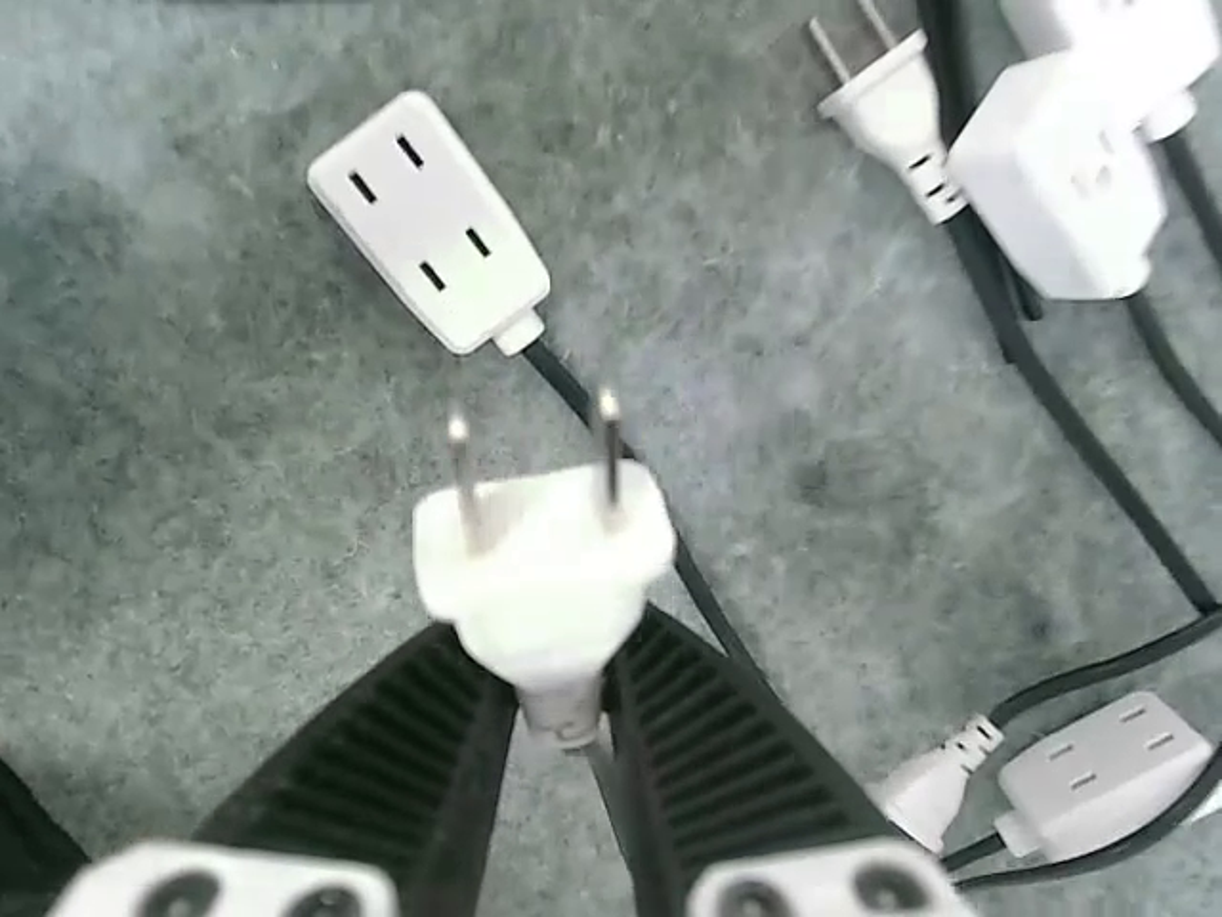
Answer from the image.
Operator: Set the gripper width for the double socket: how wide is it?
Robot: The double socket measures 29 mm across.
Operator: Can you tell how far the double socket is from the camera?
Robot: Measured from the camera, the double socket is 173 mm away.
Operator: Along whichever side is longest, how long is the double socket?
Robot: The longest measurement of the double socket is around 54 mm.
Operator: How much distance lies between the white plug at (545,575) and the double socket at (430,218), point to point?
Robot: Between the white plug and the double socket, the distance is 97 mm.
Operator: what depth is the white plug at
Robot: In camera coordinates, the white plug has a depth of 105 mm.
